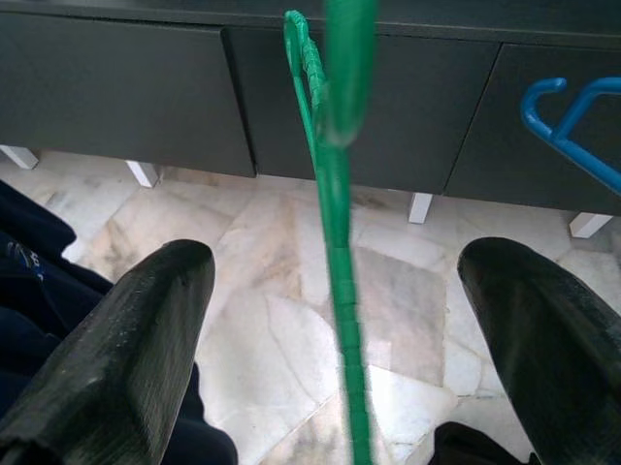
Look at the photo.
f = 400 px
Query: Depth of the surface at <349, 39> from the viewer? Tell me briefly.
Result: Somewhere near 2.8 in.
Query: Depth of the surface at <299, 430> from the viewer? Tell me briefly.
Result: Somewhere near 29.3 in.
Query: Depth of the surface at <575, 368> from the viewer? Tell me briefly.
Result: Somewhere near 2.4 in.
